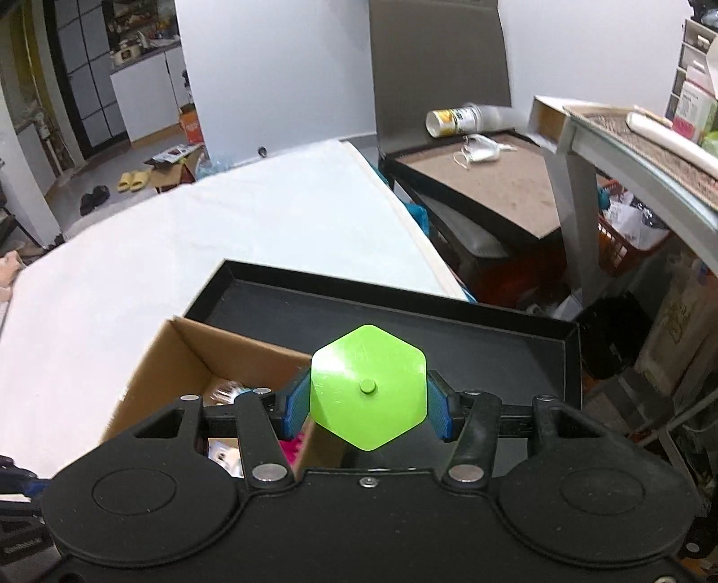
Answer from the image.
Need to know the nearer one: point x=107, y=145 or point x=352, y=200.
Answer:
point x=352, y=200
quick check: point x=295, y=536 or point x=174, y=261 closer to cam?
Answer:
point x=295, y=536
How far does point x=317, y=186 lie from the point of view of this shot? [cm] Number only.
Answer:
54.3
